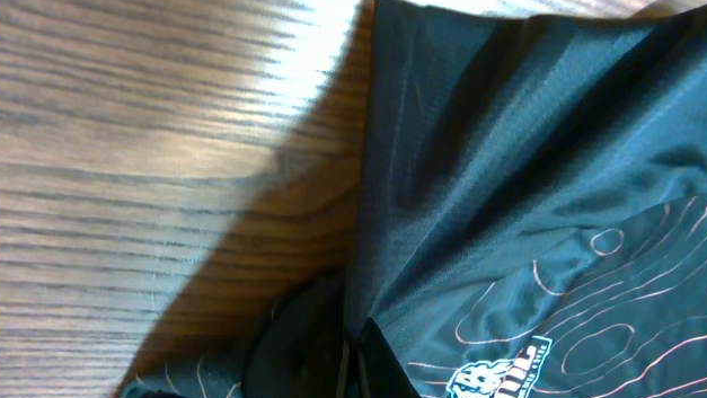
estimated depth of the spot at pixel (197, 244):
13.7 cm.
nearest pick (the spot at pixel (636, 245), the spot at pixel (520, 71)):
The spot at pixel (520, 71).
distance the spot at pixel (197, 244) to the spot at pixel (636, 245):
20.1 cm.
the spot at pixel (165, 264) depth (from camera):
13.8 cm.
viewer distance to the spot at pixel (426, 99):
13.5 cm.
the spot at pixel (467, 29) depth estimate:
12.9 cm.
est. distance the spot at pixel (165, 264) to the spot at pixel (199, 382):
5.2 cm.
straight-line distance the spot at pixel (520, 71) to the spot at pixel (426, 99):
3.4 cm.
